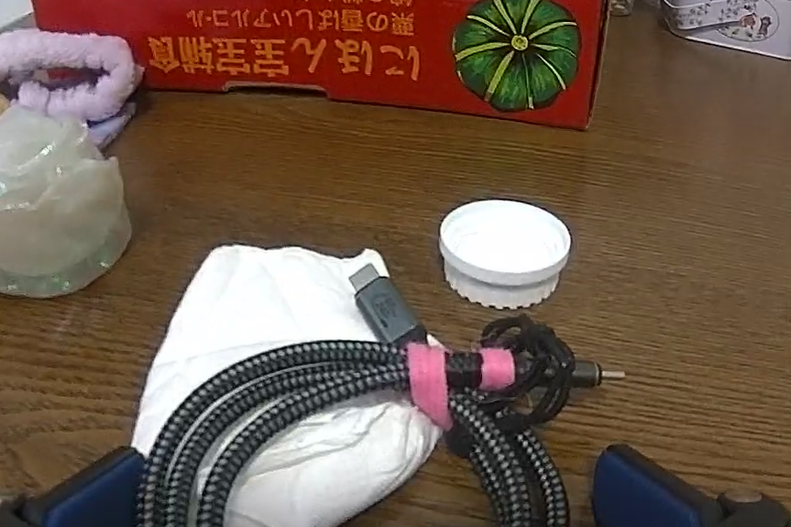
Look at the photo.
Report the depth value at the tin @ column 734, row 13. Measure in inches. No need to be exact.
17 inches from the camera.

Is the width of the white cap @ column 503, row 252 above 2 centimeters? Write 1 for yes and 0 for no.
1

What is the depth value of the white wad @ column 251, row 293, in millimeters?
198 millimeters, roughly.

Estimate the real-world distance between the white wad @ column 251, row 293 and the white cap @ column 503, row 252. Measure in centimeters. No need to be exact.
Straight line: 8 centimeters.

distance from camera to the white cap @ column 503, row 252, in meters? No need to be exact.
The white cap @ column 503, row 252 sits about 0.21 meters away.

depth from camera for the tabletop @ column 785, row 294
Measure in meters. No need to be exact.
Close to 0.21 meters.

